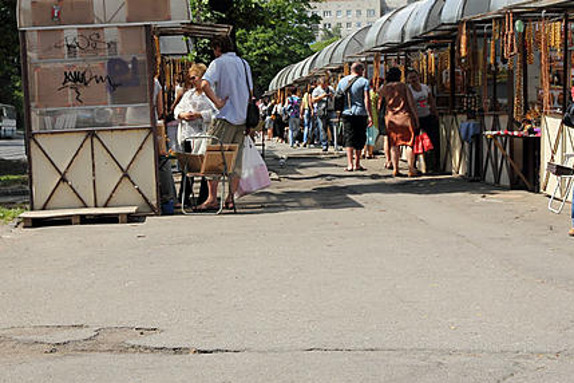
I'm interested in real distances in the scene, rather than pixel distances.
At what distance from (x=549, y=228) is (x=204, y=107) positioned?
214 inches

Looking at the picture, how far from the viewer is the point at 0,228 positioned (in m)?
14.0

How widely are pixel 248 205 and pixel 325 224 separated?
119 inches

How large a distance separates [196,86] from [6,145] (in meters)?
47.6

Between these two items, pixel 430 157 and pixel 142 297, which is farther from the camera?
pixel 430 157

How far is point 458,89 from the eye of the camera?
69.2 ft

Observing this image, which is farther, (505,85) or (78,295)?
(505,85)

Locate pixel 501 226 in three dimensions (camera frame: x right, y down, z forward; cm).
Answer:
(245, 40, 1268)

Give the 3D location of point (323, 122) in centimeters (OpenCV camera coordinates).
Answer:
(119, -228, 3652)

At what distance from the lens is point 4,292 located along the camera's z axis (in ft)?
29.6

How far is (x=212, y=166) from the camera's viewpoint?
14424mm

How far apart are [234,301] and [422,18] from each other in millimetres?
18535

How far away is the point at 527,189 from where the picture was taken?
1717 cm

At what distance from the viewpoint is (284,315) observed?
25.5 feet

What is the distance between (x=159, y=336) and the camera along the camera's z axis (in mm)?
7171

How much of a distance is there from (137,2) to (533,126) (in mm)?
6260

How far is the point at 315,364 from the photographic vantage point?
20.6ft

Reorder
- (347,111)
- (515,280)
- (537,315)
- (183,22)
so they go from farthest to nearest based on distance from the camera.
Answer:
1. (347,111)
2. (183,22)
3. (515,280)
4. (537,315)

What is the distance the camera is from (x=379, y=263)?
33.1 feet

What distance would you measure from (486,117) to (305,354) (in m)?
13.1

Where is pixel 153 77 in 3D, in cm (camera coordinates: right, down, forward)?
(-176, -150, 1453)

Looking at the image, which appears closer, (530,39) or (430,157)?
(530,39)

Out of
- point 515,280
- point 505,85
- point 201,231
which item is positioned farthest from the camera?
point 505,85
